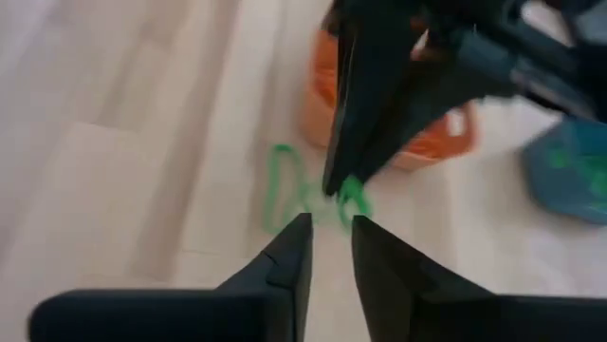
Relative to the orange basket @ (437,145), is the camera's pointing error a rightward one?
=> no
Assuming x increases rightward, does the orange basket @ (437,145) have a larger x-coordinate than the image's centre pixel?
=> yes
